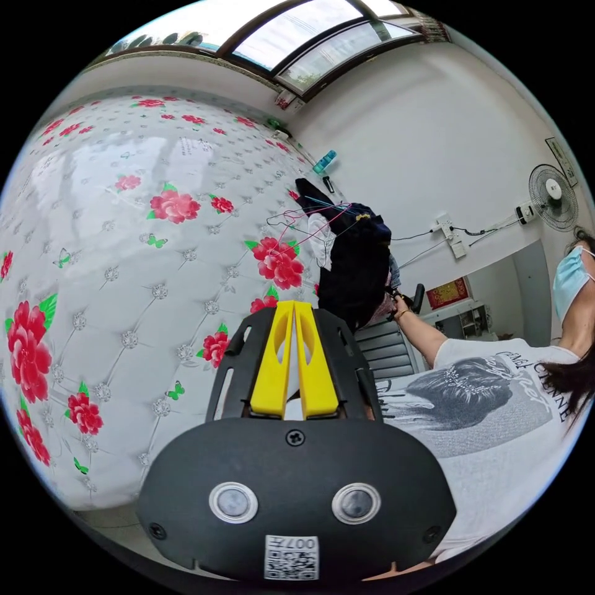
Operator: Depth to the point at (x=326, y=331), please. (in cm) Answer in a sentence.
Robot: I'd say 9.6 centimeters.
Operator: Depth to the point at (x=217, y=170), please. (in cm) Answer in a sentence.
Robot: I'd say 43.2 centimeters.
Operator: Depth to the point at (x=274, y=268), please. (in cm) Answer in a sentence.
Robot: I'd say 45.1 centimeters.
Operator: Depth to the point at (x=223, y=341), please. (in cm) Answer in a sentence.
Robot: I'd say 29.3 centimeters.
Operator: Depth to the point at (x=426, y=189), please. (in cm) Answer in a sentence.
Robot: I'd say 76.7 centimeters.
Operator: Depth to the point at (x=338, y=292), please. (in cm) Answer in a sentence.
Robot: I'd say 57.5 centimeters.
